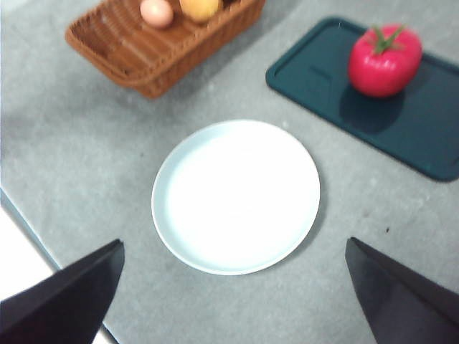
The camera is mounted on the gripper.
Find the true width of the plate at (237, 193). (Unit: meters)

0.183 m

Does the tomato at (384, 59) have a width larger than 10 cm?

No

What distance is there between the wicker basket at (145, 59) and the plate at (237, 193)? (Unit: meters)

0.279 m

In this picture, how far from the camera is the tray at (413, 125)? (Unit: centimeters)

37.6 cm

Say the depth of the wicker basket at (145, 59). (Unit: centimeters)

50.3 cm

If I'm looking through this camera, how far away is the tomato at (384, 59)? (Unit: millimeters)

354 mm

